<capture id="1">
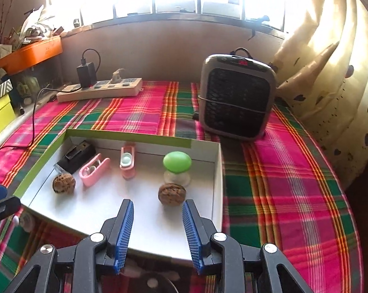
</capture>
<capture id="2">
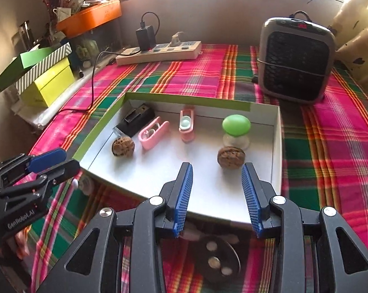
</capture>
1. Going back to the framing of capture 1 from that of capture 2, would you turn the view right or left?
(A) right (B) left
(A)
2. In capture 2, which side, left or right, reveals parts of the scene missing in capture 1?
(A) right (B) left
(B)
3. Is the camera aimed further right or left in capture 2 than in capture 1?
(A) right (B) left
(B)
